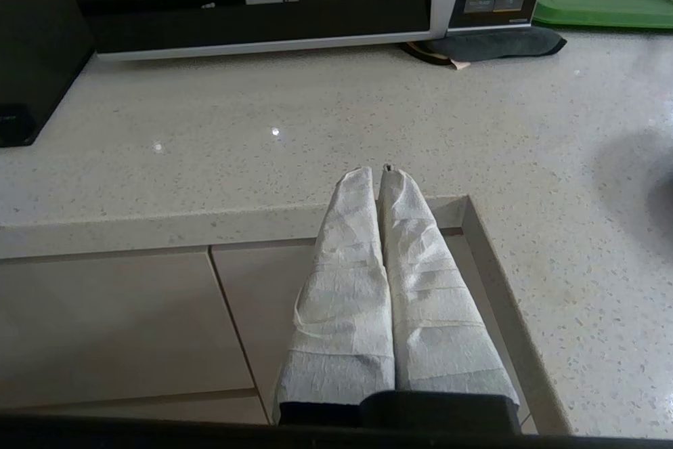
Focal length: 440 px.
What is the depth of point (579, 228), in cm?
30.7
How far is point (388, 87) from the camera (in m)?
0.441
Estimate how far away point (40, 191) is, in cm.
35.6
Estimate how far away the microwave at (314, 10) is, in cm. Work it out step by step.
Actual span ~ 45.5 cm
Edges: (80, 10), (533, 10)
Apparent span = 533 - 80 = 453 px
Depth = focal length * actual span / apparent span = 440 * 45.5 / 453 = 44.2 cm
